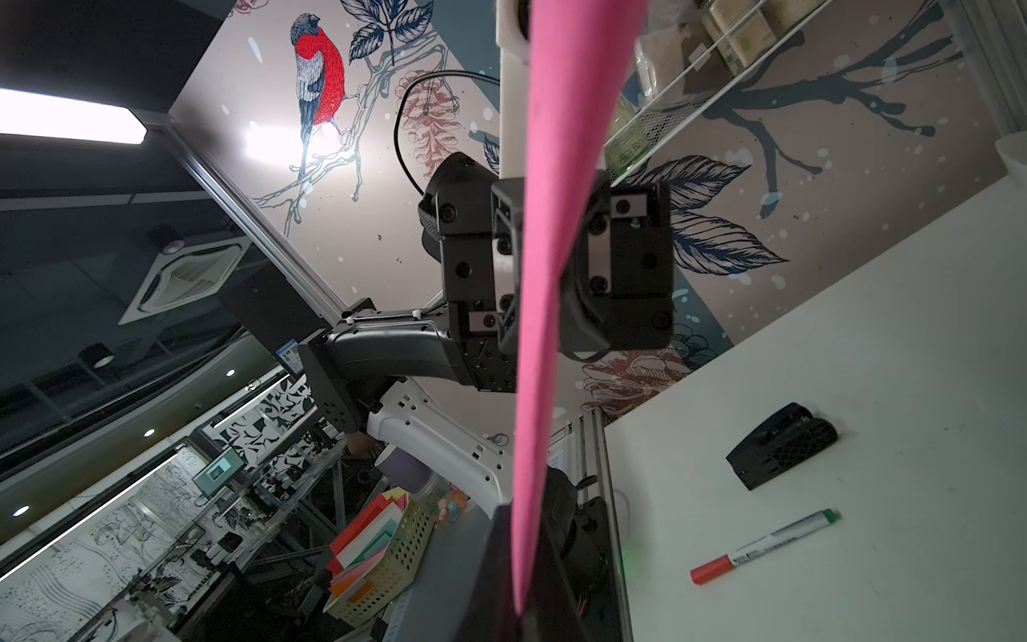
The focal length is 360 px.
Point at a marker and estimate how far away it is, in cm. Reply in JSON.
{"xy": [766, 547], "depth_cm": 34.3}
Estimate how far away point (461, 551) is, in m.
0.692
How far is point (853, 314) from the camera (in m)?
0.481
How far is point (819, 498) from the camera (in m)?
0.349
